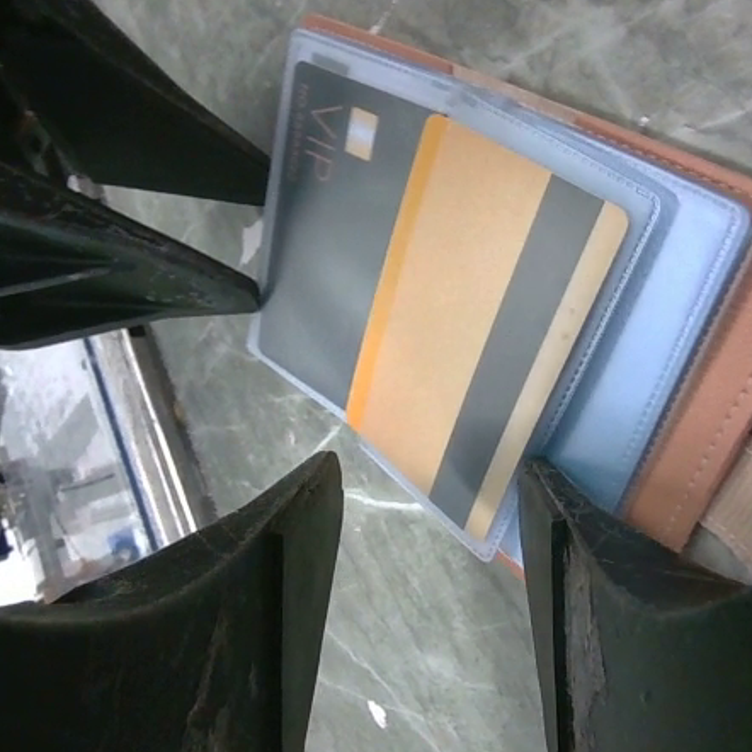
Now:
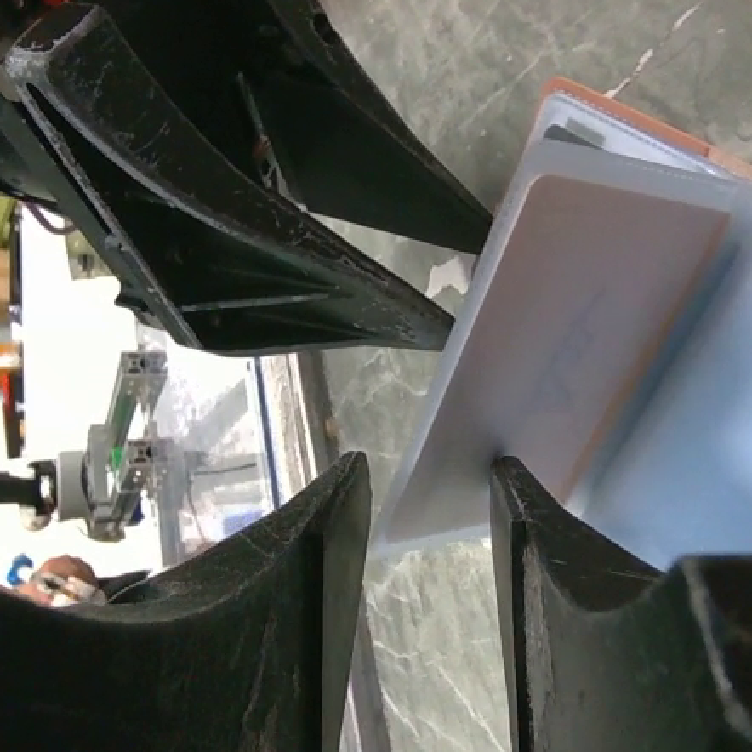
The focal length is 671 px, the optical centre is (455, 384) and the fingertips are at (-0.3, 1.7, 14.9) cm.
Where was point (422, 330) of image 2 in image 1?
[217, 294]
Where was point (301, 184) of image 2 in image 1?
[83, 159]
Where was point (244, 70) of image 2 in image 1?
out of view
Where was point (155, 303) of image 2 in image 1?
out of view
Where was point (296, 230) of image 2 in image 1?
[53, 203]
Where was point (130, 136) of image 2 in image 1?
out of view
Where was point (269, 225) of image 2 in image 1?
[17, 200]
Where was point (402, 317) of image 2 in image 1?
[192, 282]
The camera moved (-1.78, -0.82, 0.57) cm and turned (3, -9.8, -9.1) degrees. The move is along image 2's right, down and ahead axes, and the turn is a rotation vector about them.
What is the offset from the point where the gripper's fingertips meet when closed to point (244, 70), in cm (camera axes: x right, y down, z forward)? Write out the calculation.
Match in image 1: out of view, so can't triangulate
Estimated depth ≈ 19.1 cm
Right of the camera = (x - centre x) × depth / focal length = (244 - 455) × 19.1 / 671 = -6.0 cm
Down from the camera = (y - centre y) × depth / focal length = (70 - 384) × 19.1 / 671 = -8.9 cm
Offset = (right, down, depth) - fingertips = (-6.0, -8.9, 19.1) - (-0.3, 1.7, 14.9) = (-5.7, -10.6, 4.2) cm
Would the fingertips close on that exact spot? no
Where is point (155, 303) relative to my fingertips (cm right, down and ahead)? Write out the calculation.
Match in image 1: out of view, so can't triangulate
Estimated depth ≈ 19.2 cm
Right of the camera = (x - centre x) × depth / focal length = (155 - 455) × 19.2 / 671 = -8.6 cm
Down from the camera = (y - centre y) × depth / focal length = (303 - 384) × 19.2 / 671 = -2.3 cm
Offset = (right, down, depth) - fingertips = (-8.6, -2.3, 19.2) - (-0.3, 1.7, 14.9) = (-8.3, -4.0, 4.3) cm
Would the fingertips close on that exact spot? no
